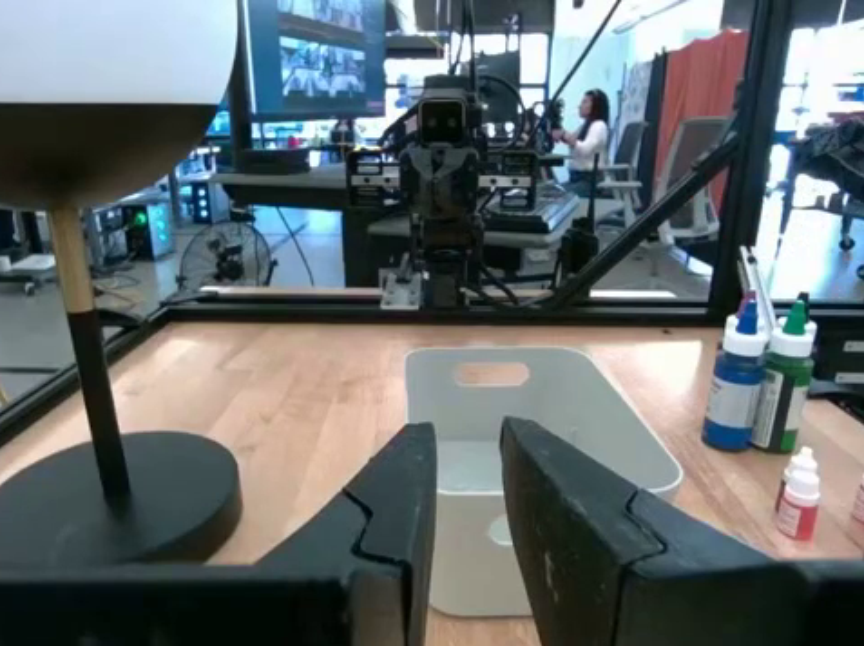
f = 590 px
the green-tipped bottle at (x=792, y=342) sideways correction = Right 26.7 cm
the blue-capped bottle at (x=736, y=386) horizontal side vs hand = Right
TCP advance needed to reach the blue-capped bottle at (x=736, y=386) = 29.2 cm
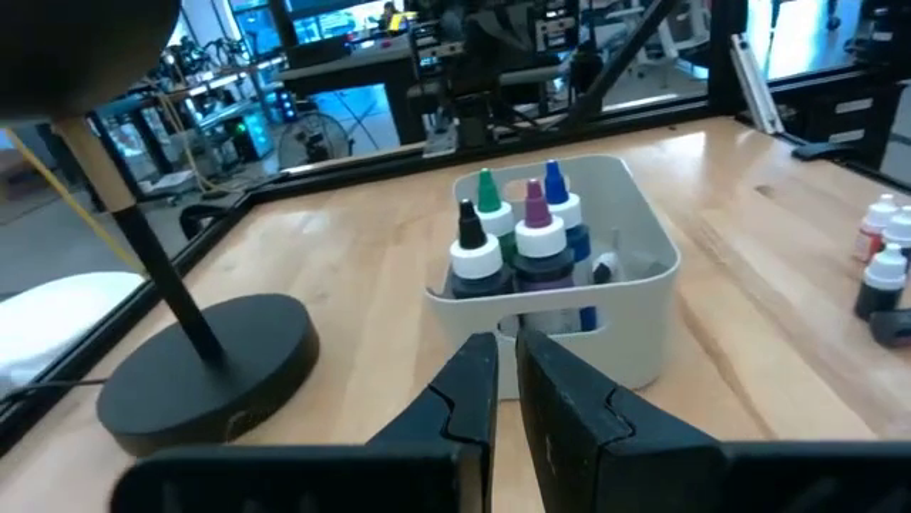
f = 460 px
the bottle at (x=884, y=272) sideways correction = Right 23.3 cm
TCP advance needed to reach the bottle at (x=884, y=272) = 14.8 cm
